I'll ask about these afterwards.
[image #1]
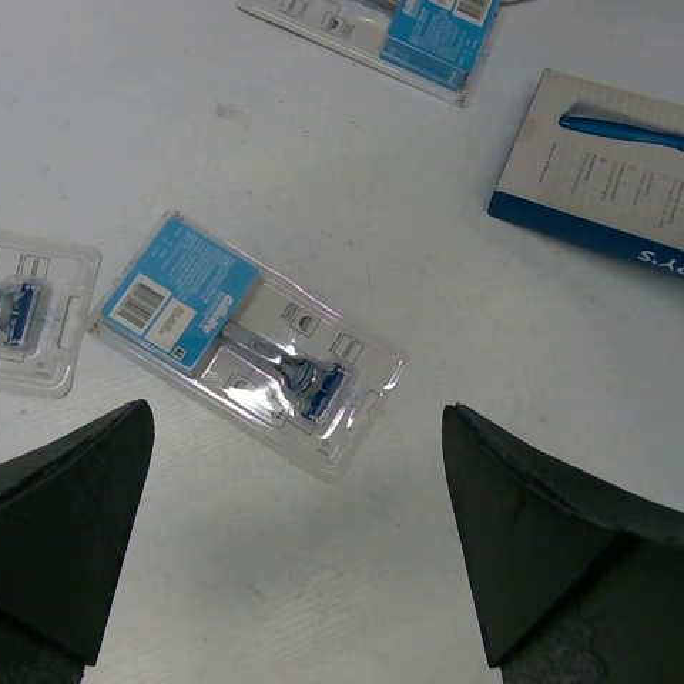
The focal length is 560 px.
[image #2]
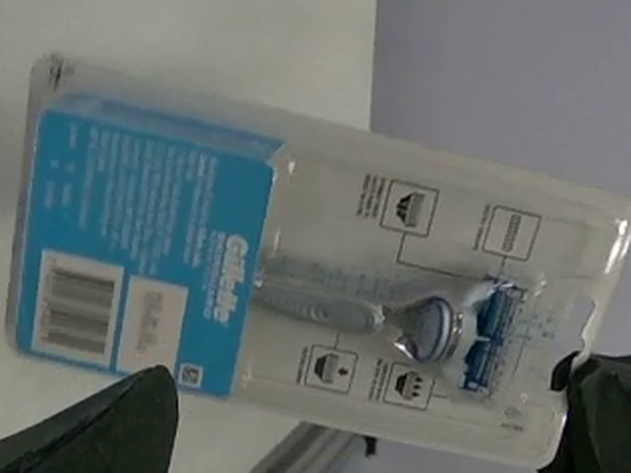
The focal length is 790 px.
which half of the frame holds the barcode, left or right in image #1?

left

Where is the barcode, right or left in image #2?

left

